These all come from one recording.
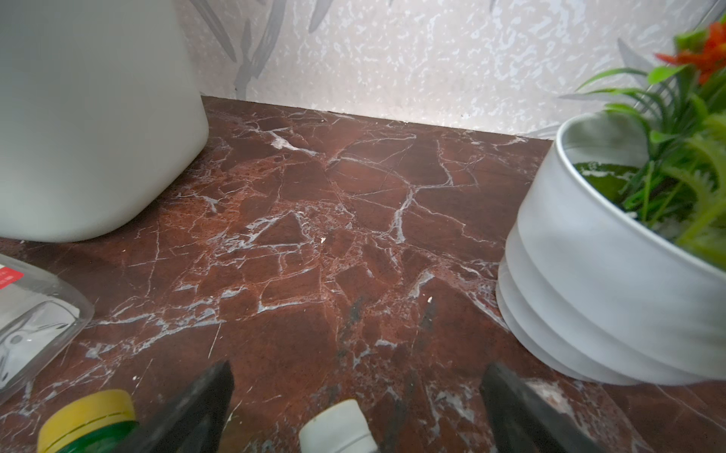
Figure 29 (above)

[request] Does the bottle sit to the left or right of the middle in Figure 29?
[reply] left
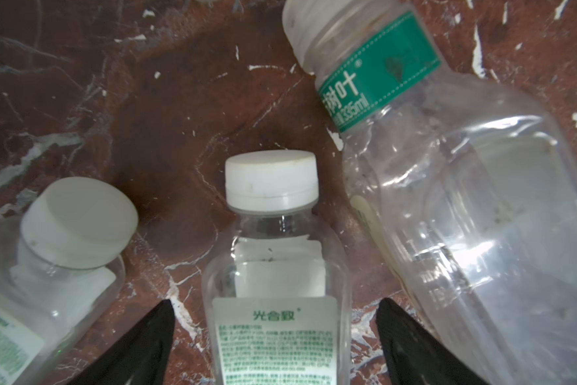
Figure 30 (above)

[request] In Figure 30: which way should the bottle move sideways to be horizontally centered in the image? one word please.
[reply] right
